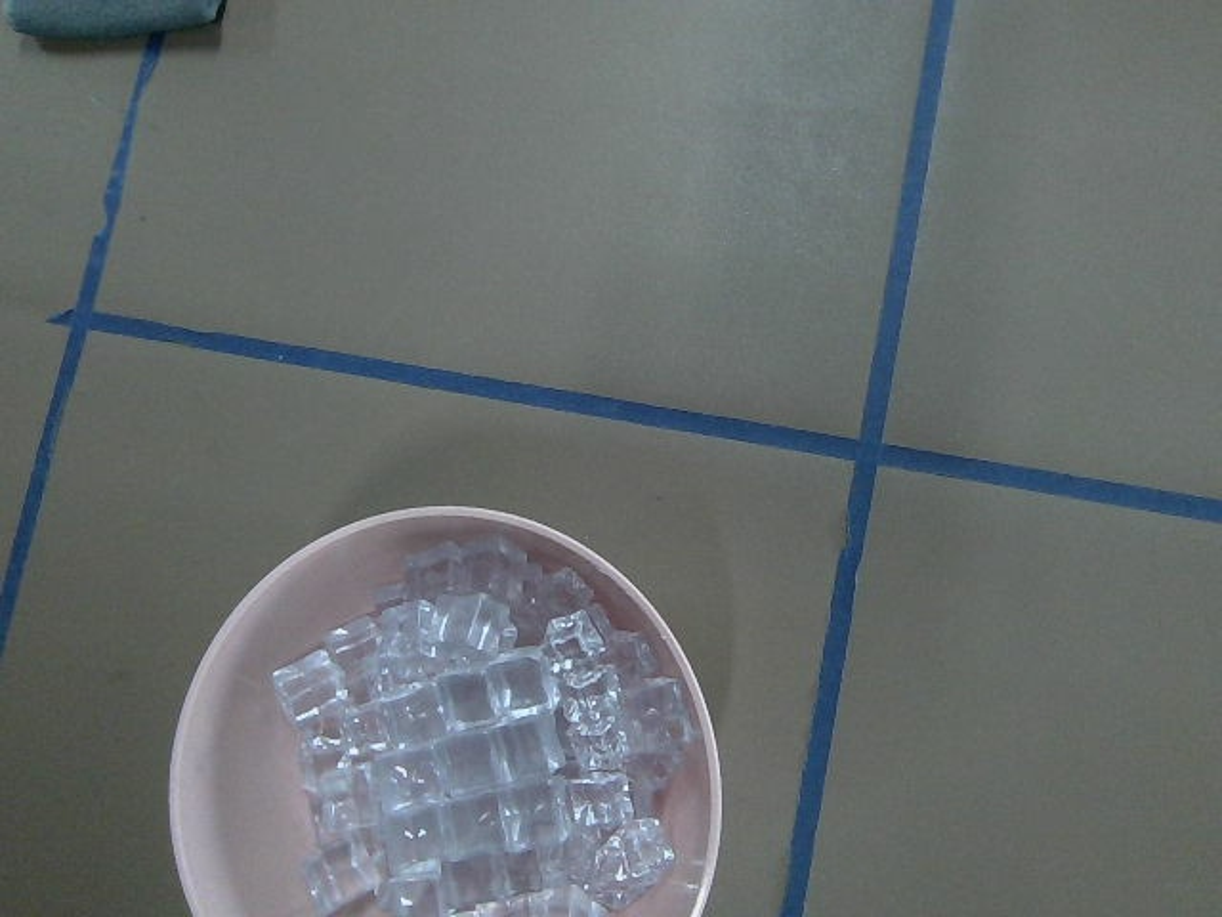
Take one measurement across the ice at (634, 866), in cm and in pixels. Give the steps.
True size ≈ 2.4 cm
Opposite edges: (607, 840), (652, 884)
Apparent size = √((652 − 607)² + (884 − 840)²) = 63 px
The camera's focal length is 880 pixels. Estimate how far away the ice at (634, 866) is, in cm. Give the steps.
Distance = focal length × true size / apparent size = 880 × 2.4 / 63 = 33.5 cm
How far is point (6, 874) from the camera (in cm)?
42.9
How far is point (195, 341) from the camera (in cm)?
45.1
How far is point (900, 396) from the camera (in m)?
0.405
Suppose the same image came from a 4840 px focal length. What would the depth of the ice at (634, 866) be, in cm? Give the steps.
Distance = focal length × true size / apparent size = 4840 × 2.4 / 63 = 184.4 cm
